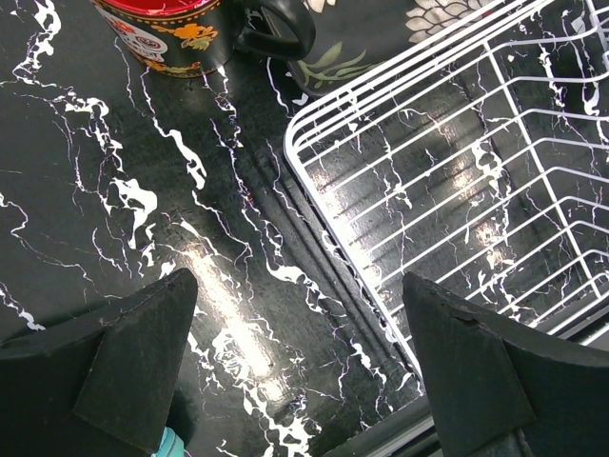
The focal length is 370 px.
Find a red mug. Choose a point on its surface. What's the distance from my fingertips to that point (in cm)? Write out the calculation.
Where the fingertips would meet: at (301, 280), depth ≈ 14.9 cm
Red mug: at (185, 38), depth ≈ 22.4 cm
Forward = object depth − fingertip depth = 22.4 − 14.9 = 7.5 cm
Right of the fingertips ≈ -7.2 cm
Down from the fingertips ≈ -13.7 cm
Straight-line distance = √(forward² + right² + down²) = √(7.5² + (-7.2)² + (-13.7)²) = 17.2 cm
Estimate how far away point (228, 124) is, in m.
0.309
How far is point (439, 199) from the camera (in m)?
0.349
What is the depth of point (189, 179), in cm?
30.8
